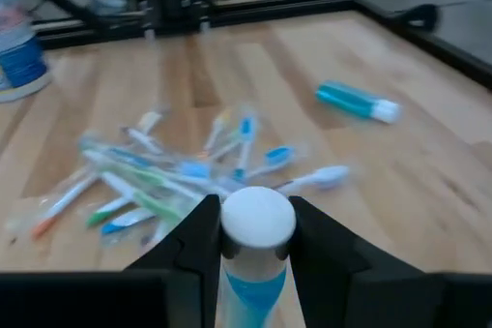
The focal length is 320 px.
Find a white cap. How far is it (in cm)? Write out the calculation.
Location: (386, 109)
Edges: (373, 106), (398, 115)
Span in pixels = √((398 - 373)² + (115 - 106)²) = 27 px
Physical span ≈ 3.0 cm
Distance from the camera = focal length × physical span / span in pixels = 320 × 3.0 / 27 = 35.6 cm
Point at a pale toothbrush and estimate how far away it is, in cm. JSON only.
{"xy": [139, 215], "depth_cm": 26.4}
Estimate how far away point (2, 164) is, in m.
0.34
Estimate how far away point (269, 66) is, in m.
0.47
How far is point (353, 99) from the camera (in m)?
0.36
